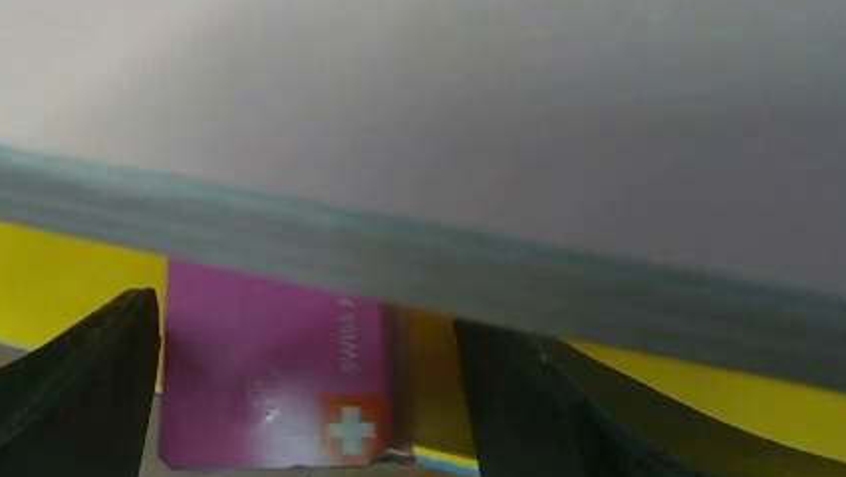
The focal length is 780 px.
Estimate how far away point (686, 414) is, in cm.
8.6
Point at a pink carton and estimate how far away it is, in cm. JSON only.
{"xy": [279, 368], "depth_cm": 12.5}
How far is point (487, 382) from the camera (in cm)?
12.8
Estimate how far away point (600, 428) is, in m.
0.082
